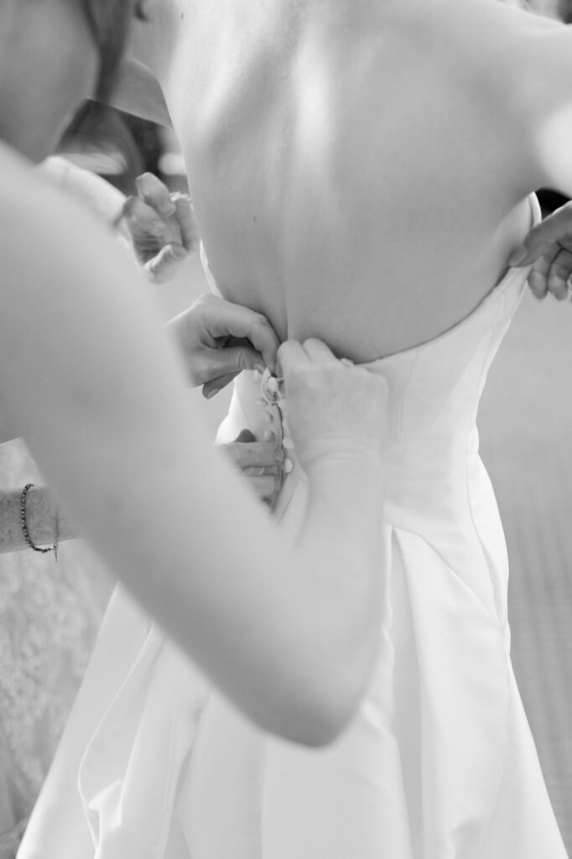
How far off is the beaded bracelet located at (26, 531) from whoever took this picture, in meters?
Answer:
Approximately 1.263 meters
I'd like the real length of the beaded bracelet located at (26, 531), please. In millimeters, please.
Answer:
Approximately 68 millimeters
